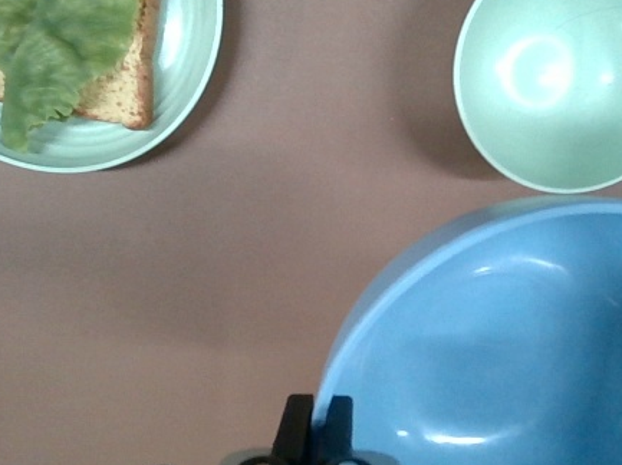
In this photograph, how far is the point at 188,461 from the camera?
42.5 cm

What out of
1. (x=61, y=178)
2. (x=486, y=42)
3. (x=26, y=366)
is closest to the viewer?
(x=486, y=42)

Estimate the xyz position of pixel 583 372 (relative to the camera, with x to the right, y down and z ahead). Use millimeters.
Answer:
(96, 50, 189)

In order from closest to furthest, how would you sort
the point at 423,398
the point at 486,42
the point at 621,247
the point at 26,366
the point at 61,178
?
the point at 621,247 < the point at 423,398 < the point at 486,42 < the point at 61,178 < the point at 26,366

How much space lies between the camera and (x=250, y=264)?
384 millimetres

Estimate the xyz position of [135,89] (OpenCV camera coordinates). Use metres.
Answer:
(-0.102, -0.084, 0.335)

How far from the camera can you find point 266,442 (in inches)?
16.44

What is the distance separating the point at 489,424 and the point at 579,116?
224 millimetres

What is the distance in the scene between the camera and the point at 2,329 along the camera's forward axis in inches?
15.96

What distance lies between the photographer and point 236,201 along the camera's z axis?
0.37 m

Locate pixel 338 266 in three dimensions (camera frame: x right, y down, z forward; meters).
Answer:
(0.019, 0.023, 0.381)

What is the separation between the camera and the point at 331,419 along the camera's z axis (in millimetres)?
144

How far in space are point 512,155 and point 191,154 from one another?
0.660 feet

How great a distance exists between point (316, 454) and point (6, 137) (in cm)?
29.5

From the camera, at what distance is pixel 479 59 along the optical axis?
32.5 cm

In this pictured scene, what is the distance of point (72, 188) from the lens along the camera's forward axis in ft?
1.24

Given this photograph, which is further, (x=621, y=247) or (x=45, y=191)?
(x=45, y=191)

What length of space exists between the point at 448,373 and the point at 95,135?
0.27 m

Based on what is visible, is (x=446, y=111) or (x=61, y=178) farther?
(x=61, y=178)

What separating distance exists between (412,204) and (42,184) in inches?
9.62

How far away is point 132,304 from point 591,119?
0.33 meters

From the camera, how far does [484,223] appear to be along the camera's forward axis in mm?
130
